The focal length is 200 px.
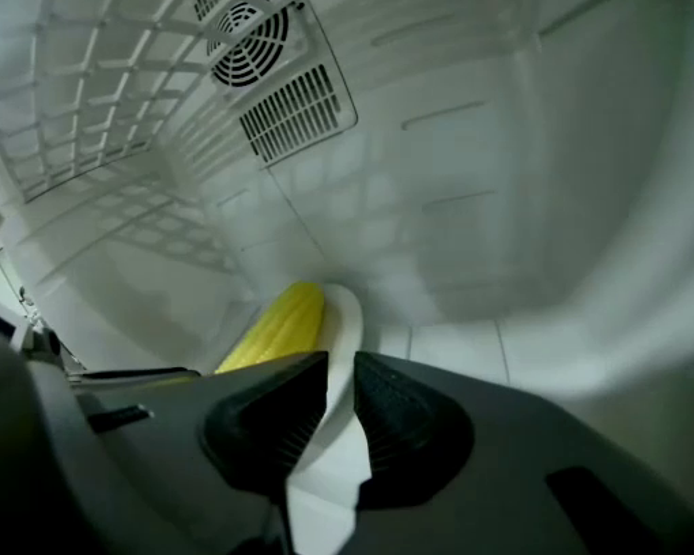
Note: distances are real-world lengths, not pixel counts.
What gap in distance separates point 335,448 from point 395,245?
153 mm

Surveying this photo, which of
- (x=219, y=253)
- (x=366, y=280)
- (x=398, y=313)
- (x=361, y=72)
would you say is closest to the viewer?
(x=361, y=72)

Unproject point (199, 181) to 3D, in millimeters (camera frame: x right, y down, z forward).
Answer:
(-170, -107, 190)

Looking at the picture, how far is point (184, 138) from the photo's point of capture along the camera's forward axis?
158 mm

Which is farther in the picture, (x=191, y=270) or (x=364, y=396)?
(x=191, y=270)

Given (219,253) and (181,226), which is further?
(219,253)

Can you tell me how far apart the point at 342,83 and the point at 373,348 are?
0.196 metres

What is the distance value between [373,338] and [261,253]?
0.157 meters

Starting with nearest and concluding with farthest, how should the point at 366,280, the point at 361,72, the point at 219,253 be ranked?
1. the point at 361,72
2. the point at 366,280
3. the point at 219,253

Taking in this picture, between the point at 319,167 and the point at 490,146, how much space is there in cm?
12.6

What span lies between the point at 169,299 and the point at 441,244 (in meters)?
0.284

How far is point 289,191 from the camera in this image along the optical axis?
171 mm

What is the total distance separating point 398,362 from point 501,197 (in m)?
0.127

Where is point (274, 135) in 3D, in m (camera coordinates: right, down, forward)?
(-0.061, -0.116, 0.141)

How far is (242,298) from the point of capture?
0.917 ft

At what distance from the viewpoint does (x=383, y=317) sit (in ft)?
0.586

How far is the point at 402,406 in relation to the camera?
0.232ft

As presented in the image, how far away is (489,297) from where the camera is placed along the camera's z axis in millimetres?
144

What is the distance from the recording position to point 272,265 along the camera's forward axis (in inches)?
9.26

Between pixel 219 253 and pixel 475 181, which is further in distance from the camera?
pixel 219 253

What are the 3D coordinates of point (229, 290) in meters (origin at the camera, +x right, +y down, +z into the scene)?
(-0.164, 0.020, 0.265)

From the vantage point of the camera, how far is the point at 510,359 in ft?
0.349

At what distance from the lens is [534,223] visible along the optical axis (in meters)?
0.112
